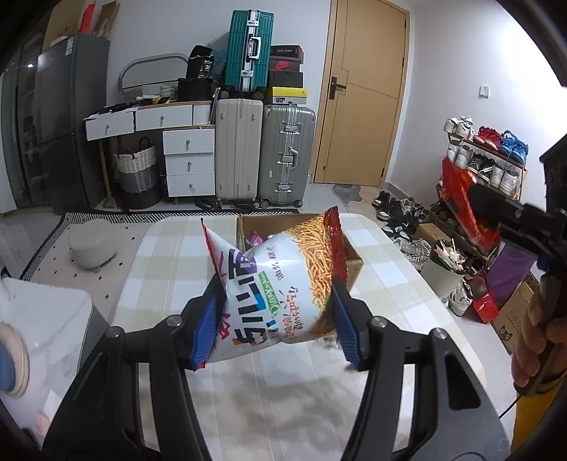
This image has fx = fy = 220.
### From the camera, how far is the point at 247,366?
Close to 30.3cm.

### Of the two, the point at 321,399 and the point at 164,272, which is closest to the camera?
The point at 321,399, by the look of it.

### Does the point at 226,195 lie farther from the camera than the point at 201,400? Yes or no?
Yes.

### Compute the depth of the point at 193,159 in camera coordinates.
The point at 193,159 sits about 151.6cm away.

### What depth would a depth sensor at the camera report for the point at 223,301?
9.5cm.

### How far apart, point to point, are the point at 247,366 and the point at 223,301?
~28.7cm

